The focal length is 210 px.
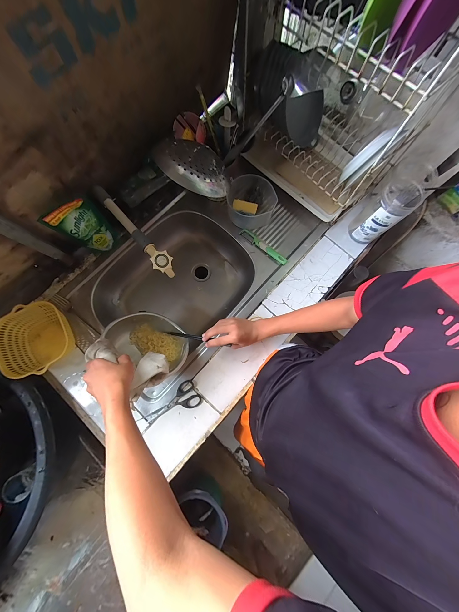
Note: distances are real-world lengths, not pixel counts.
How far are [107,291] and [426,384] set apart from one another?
0.78m

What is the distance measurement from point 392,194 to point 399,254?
1.151ft

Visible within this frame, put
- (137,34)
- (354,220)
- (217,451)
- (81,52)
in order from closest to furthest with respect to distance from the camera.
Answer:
(81,52), (137,34), (354,220), (217,451)

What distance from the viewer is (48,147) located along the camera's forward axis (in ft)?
1.41

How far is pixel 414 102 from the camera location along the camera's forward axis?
35.6 cm

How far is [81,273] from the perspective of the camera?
0.63 meters

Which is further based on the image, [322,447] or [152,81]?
[152,81]

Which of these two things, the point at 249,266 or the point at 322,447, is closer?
the point at 322,447

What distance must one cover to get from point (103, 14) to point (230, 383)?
786mm

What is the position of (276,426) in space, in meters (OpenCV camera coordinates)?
(0.067, 0.173, 0.298)

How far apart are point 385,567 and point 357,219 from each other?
74.1cm

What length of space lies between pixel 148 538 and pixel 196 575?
5.4cm

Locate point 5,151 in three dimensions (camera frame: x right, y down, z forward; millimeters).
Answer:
(-414, -285, 384)

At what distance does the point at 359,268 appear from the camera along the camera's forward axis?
2.781ft

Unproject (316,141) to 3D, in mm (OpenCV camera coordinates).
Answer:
(295, -560, 708)

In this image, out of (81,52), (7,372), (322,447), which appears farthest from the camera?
(7,372)

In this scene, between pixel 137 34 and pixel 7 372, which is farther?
pixel 7 372

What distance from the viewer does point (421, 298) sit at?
211 millimetres

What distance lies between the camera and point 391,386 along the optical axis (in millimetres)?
186

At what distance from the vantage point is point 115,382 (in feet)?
1.12

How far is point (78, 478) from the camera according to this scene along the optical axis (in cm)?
65.9

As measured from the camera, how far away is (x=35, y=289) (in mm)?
650

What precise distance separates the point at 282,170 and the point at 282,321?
503 millimetres
